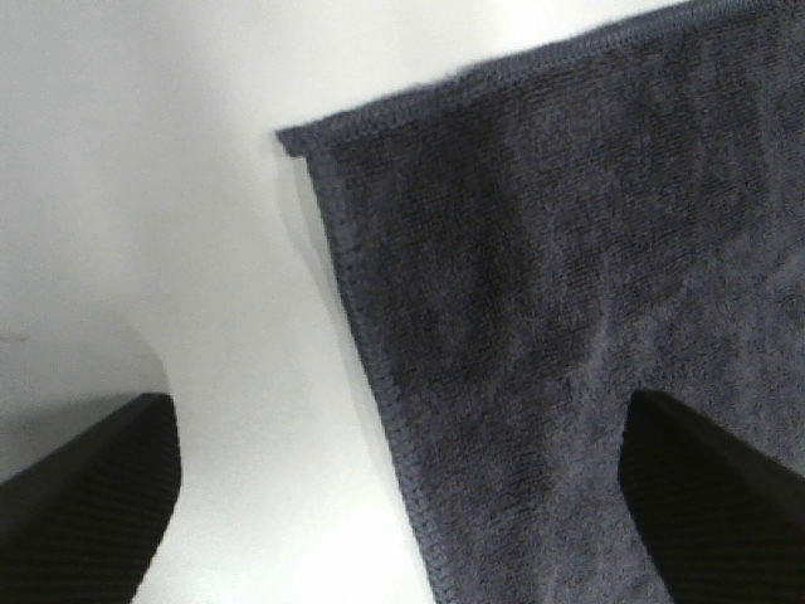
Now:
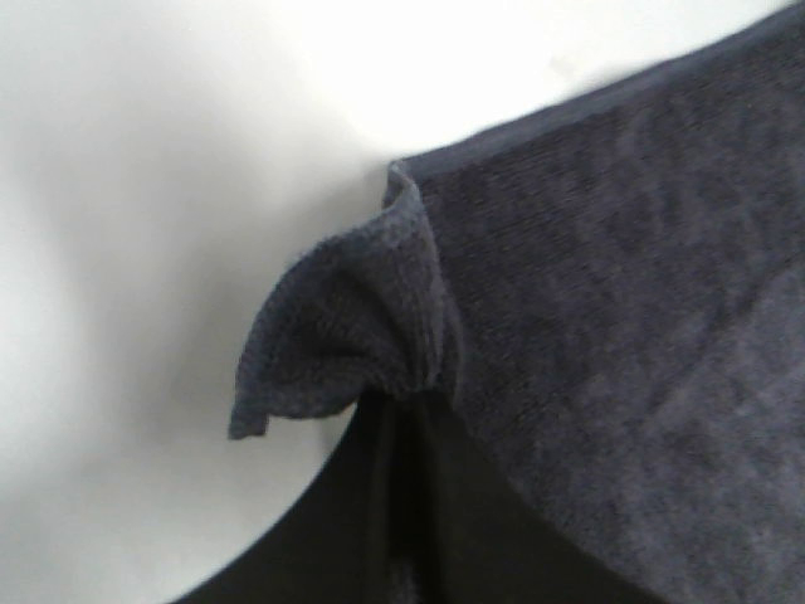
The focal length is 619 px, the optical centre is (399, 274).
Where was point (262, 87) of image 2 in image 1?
out of view
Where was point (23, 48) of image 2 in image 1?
out of view
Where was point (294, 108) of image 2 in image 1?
out of view
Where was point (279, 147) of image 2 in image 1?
out of view
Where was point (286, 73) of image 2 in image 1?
out of view
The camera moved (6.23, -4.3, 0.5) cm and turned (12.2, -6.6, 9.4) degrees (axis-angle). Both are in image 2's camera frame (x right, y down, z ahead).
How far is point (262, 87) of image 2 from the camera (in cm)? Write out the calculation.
In image 1: out of view, so can't triangulate
Estimated depth: about 14.5 cm
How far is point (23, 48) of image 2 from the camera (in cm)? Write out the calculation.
In image 1: out of view, so can't triangulate
Estimated depth: about 12.8 cm
